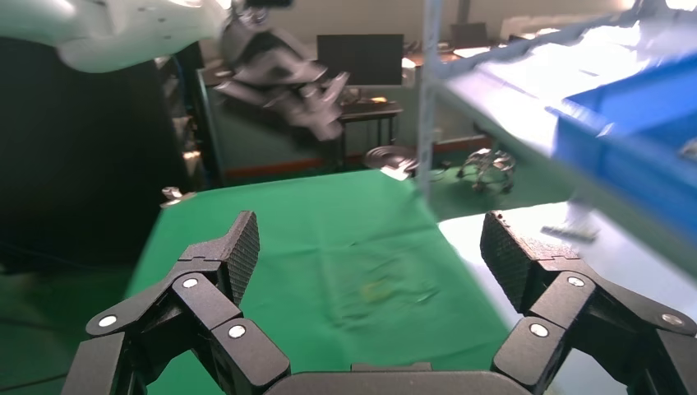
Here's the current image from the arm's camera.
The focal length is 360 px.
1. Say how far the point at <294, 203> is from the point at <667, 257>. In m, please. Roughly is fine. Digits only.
0.73
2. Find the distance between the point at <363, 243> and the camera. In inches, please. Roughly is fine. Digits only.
30
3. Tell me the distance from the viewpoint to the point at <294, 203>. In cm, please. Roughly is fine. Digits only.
91
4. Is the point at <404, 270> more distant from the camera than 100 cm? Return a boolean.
false
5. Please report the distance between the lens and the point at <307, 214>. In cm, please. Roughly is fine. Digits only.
87
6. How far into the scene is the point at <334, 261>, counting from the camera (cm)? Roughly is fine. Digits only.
72
